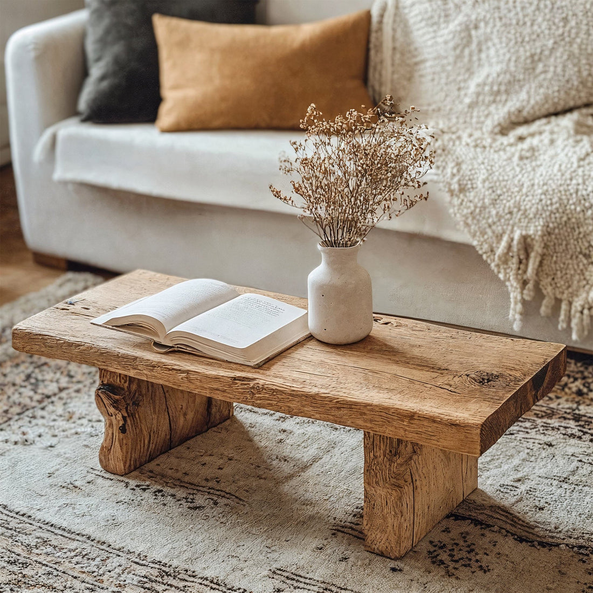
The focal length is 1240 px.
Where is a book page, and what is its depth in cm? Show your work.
Location: (177, 302)
Edge pixels: (95, 319), (234, 289)
Size in pixels = √((234 - 95)² + (319 - 289)²) = 142 px
Real size ≈ 21.6 cm
Depth = focal length · real size / size in pixels = 1240 · 21.6 / 142 = 188.6 cm
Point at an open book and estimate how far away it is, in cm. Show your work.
Location: (212, 321)
Edge pixels: (93, 319), (308, 330)
Size in pixels = √((308 - 93)² + (330 - 319)²) = 215 px
Real size ≈ 31.9 cm
Depth = focal length · real size / size in pixels = 1240 · 31.9 / 215 = 184.0 cm
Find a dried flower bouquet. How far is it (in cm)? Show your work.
Location: (356, 170)
Edge pixels: (300, 208), (425, 126)
Size in pixels = √((425 - 300)² + (208 - 126)²) = 149 px
Real size ≈ 21.2 cm
Depth = focal length · real size / size in pixels = 1240 · 21.2 / 149 = 176.4 cm
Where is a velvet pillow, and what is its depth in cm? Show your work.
Location: (259, 71)
Edge pixels: (161, 80), (366, 64)
Size in pixels = √((366 - 161)² + (80 - 64)²) = 206 px
Real size ≈ 44.1 cm
Depth = focal length · real size / size in pixels = 1240 · 44.1 / 206 = 265.5 cm
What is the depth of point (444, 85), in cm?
262.0
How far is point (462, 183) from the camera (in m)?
2.285
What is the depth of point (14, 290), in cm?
283.8
